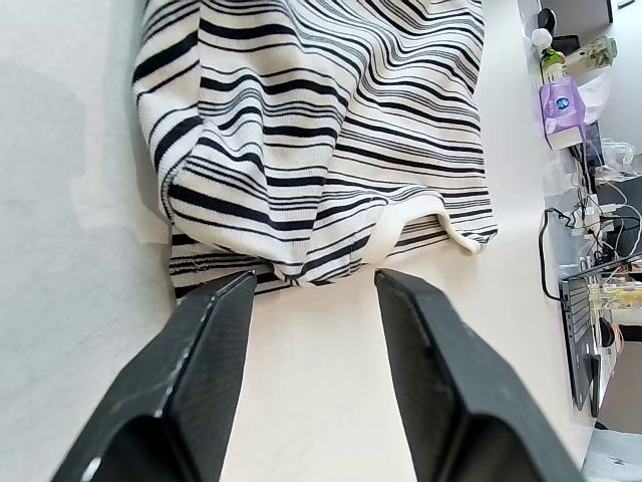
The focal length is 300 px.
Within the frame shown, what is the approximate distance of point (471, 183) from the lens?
0.290m

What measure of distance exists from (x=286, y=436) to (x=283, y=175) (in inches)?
4.46

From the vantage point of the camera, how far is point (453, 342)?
0.197 ft

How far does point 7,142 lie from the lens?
84 mm

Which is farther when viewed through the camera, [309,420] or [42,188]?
[309,420]

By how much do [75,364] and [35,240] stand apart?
0.037 meters

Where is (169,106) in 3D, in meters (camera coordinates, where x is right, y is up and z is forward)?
(-0.051, 0.052, 0.104)

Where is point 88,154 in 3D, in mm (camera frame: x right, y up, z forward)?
(-73, 33, 97)

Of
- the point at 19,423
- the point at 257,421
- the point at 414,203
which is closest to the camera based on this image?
the point at 19,423

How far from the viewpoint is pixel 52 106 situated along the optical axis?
3.61 inches

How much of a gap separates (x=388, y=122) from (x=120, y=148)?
0.163 m

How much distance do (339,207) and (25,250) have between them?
0.389 ft

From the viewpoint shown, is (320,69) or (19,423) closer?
(19,423)

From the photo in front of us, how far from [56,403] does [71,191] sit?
2.43 inches

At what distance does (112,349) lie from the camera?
0.095m

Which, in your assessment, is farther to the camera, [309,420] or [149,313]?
[309,420]

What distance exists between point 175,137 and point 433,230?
0.199m

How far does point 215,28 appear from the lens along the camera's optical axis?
11.7 centimetres

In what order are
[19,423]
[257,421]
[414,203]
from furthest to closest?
[414,203]
[257,421]
[19,423]

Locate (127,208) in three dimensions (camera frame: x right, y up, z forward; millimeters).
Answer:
(-64, 17, 101)

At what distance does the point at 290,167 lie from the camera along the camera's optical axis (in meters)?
0.131

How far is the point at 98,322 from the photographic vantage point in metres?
0.094

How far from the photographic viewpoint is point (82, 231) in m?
0.093
